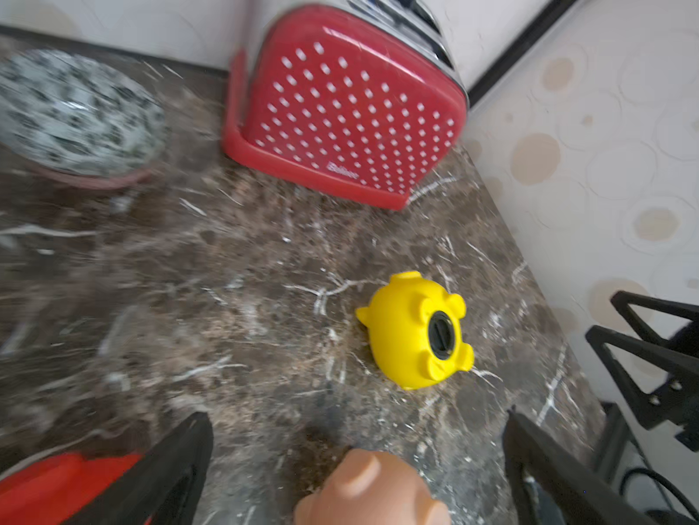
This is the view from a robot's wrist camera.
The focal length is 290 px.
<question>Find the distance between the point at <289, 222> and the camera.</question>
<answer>About 38 centimetres</answer>
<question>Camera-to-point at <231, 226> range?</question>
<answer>About 33 centimetres</answer>
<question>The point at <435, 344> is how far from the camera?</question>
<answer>About 29 centimetres</answer>
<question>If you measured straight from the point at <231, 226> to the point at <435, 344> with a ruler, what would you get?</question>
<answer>About 25 centimetres</answer>
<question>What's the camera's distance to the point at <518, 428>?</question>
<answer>About 9 centimetres</answer>
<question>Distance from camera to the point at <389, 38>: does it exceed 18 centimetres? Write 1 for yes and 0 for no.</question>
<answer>1</answer>
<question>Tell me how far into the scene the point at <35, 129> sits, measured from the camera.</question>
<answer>About 26 centimetres</answer>
